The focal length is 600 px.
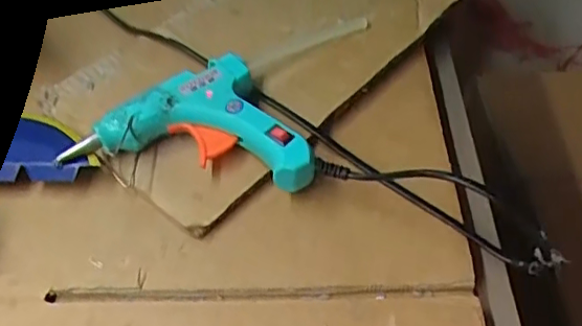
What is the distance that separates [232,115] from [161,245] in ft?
0.275

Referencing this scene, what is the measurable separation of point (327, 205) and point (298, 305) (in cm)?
6.3

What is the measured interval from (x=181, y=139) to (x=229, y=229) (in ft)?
0.212

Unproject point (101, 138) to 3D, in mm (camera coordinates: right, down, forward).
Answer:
(-110, -14, 348)

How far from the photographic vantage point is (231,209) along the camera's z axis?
34.3 cm

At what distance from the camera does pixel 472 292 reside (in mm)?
314

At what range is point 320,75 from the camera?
387 millimetres

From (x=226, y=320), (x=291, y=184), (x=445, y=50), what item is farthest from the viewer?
(x=445, y=50)

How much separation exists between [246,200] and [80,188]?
0.098 meters

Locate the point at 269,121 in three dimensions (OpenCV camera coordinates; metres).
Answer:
(-0.012, -0.024, 0.344)

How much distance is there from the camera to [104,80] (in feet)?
1.316

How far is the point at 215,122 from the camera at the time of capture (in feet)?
1.157

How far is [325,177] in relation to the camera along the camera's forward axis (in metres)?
0.341

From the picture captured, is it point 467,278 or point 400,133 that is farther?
point 400,133

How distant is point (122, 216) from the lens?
1.125ft

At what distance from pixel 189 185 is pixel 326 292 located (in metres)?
0.099

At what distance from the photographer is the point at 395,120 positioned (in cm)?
38.1

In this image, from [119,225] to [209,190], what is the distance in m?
0.054

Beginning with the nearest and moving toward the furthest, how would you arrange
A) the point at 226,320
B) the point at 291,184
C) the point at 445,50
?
1. the point at 226,320
2. the point at 291,184
3. the point at 445,50

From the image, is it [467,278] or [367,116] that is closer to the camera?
[467,278]

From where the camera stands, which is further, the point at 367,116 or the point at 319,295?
the point at 367,116

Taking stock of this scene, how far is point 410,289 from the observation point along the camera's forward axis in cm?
31.6

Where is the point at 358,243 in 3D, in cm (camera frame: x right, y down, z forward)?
(3.7, 4.4, 32.9)
